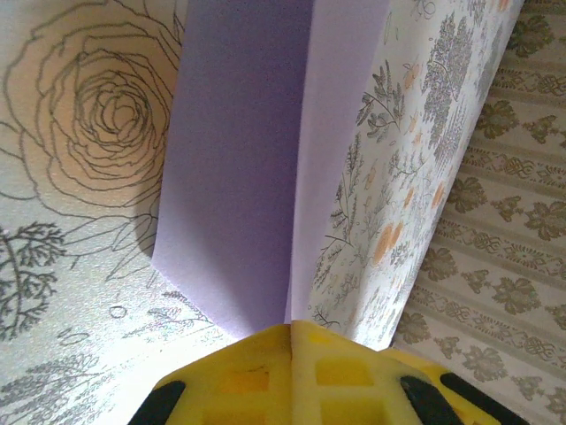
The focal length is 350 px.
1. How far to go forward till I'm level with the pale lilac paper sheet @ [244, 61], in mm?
20 mm
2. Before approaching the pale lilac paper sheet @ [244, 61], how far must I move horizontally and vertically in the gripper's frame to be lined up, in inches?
0.5 in to the left, 2.7 in up
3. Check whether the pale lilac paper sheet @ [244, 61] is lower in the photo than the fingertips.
no
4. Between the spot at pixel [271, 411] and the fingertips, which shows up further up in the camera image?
the fingertips
